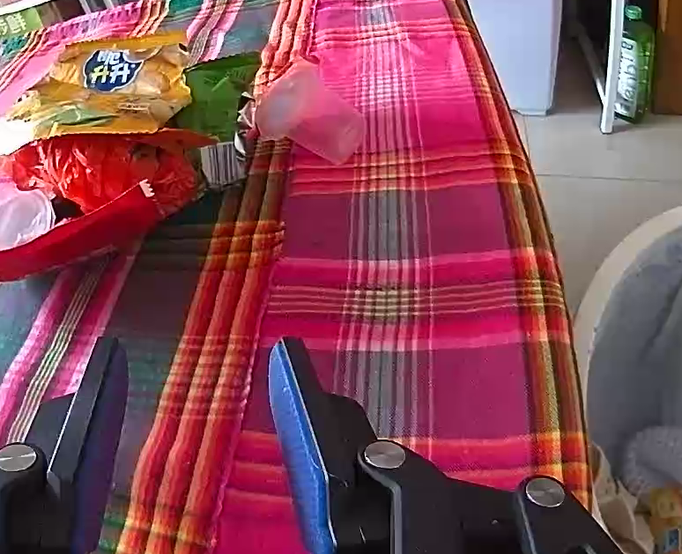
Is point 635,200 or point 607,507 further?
point 635,200

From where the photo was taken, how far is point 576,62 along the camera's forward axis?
112.0cm

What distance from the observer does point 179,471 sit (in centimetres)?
16.4

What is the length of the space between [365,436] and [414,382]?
0.088 m

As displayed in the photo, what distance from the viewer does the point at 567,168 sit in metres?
0.941

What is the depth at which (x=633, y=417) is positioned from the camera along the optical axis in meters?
0.339

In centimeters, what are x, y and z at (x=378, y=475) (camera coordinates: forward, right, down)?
(8.1, 0.7, 3.1)

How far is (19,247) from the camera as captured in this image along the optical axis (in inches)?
7.20

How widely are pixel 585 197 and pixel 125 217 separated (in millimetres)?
877

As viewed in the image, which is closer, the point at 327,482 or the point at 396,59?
the point at 327,482

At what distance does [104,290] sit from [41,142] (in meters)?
0.071

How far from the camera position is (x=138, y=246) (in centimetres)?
23.6

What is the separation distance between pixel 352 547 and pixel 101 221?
0.549 ft

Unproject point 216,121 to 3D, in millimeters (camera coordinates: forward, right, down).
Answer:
(235, -55, -71)

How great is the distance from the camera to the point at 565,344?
18.1cm

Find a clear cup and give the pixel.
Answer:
(307, 113)

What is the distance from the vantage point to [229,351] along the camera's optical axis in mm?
194
